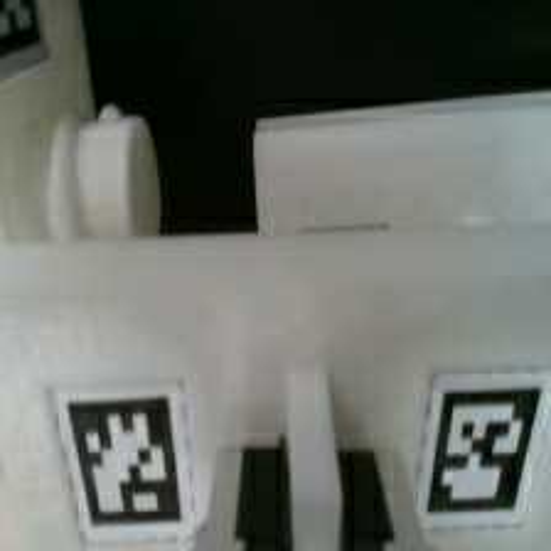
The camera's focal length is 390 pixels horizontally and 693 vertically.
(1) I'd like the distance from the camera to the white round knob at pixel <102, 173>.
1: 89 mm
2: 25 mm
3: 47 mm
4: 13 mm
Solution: 1
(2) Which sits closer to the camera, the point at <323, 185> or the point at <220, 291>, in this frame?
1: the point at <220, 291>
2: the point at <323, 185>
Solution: 1
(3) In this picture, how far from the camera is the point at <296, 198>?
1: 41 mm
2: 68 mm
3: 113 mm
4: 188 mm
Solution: 3
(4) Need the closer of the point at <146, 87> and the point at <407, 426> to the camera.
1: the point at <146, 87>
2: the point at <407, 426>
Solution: 2
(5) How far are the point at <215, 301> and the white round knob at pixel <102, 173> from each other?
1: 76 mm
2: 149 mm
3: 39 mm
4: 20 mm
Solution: 3
